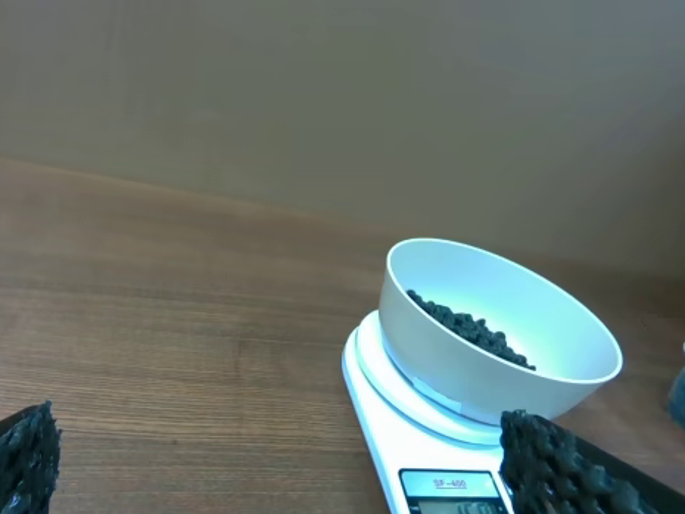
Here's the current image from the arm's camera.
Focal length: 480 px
Am I to the right of the white bowl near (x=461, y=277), meaning I should slide left?
nope

For the tool to point directly at the scale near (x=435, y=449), does it move up or down in the camera picture?
down

Should you shift left or right to be lined up with the scale?
right

